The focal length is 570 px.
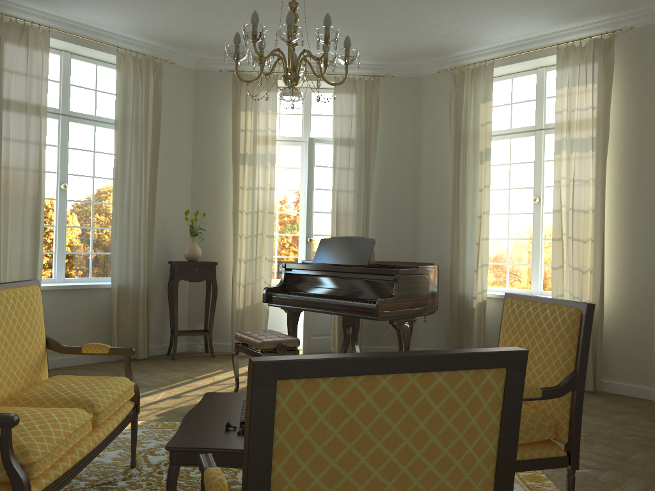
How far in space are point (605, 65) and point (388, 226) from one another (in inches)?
115

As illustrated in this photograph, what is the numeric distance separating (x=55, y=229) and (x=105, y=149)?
3.58 ft

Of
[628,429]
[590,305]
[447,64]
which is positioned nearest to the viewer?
[590,305]

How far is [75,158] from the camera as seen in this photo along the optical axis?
6.32 metres

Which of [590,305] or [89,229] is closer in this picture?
[590,305]

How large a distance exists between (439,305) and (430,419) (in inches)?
223

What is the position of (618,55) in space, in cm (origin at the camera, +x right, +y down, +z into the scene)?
(282, -184, 549)

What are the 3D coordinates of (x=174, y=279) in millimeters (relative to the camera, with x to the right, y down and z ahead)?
(-1744, 390, 6456)

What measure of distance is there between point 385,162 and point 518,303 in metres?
4.21

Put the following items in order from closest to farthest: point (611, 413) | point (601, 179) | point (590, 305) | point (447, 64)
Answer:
1. point (590, 305)
2. point (611, 413)
3. point (601, 179)
4. point (447, 64)

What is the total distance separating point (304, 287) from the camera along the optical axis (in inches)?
221

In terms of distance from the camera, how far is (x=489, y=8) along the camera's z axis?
17.4ft

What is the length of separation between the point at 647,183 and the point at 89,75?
19.5 feet

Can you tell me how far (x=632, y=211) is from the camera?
5.38 meters

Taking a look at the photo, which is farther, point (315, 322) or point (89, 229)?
point (315, 322)

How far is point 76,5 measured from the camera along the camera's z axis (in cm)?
548

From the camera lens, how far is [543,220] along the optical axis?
628cm

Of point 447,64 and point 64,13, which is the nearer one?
point 64,13

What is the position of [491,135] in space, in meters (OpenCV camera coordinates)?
(1.80, -1.20, 6.21)

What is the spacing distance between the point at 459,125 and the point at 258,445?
19.3 ft

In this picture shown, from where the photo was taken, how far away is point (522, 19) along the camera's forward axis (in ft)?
18.2

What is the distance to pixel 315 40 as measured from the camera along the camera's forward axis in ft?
20.5

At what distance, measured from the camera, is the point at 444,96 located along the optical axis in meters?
6.84
